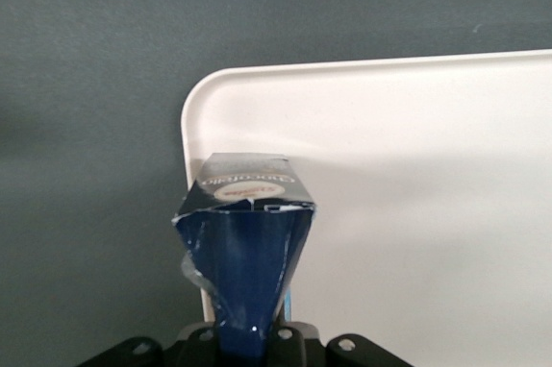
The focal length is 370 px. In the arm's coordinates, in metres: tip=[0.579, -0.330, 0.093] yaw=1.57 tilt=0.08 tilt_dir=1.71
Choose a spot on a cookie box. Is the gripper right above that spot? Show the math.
Cookie box: at (245, 234)
Spot straight below the gripper: (250, 243)
Error right in the picture ≈ -0.001 m
Error up in the picture ≈ 0.045 m
Picture right, in the arm's axes = (cos(yaw), sin(yaw)) = (cos(1.57), sin(1.57)) = (0.001, 1.000)
Picture up, in the arm's axes = (-sin(yaw), cos(yaw)) = (-1.000, 0.001)
Move = error right × picture right + error up × picture up = -0.001 × (0.001, 1.000) + 0.045 × (-1.000, 0.001) = (-0.045, -0.001) m
Goal = tip + move = (0.579, -0.330) + (-0.045, -0.001) = (0.534, -0.331) m
Distance to move = √((-0.045)² + (-0.001)²) = 0.045 m
Lined up (within 0.02 m)? 0.045 ≥ 0.02, so no
